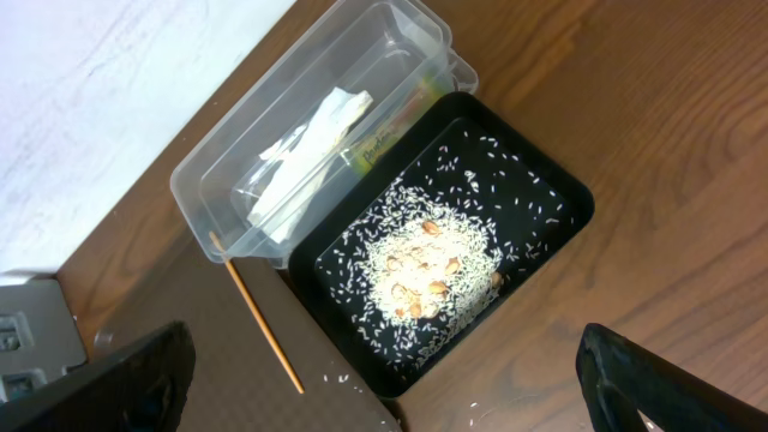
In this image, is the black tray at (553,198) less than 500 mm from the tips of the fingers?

Yep

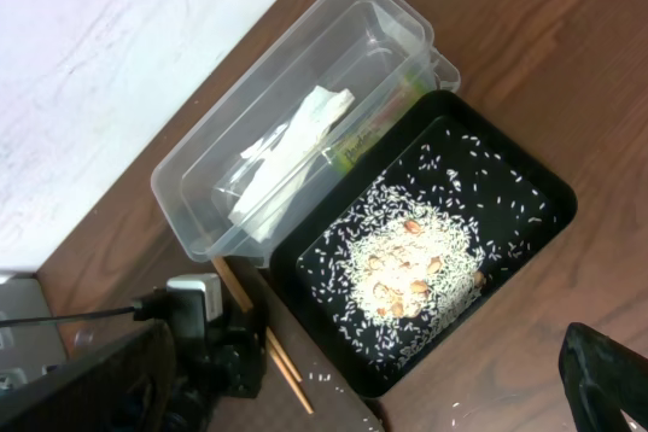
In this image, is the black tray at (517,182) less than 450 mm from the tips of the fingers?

Yep

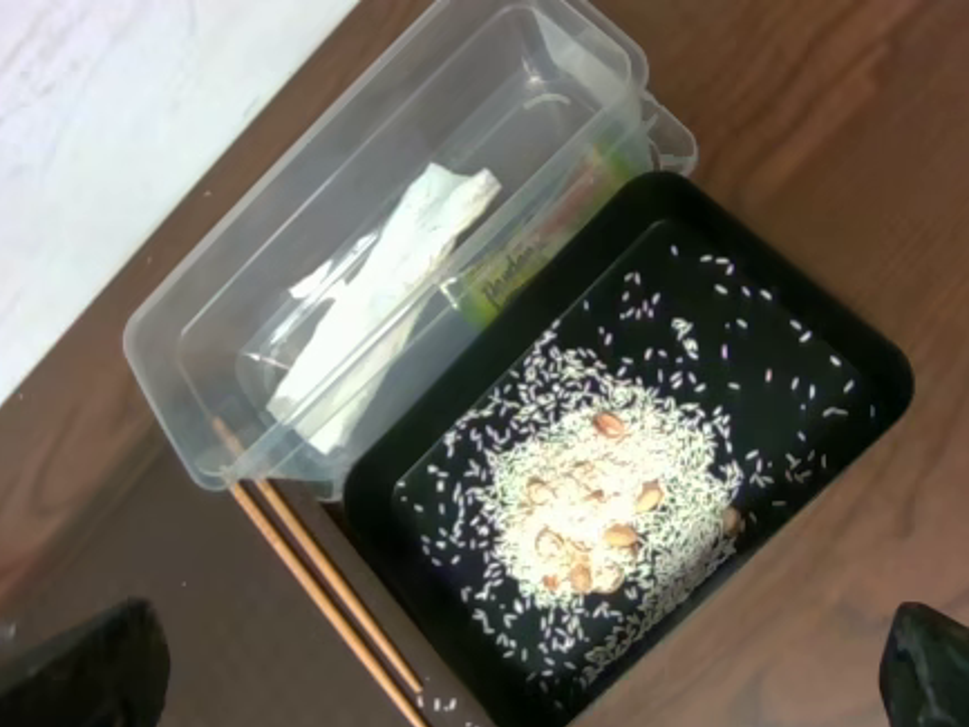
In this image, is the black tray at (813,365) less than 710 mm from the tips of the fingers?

Yep

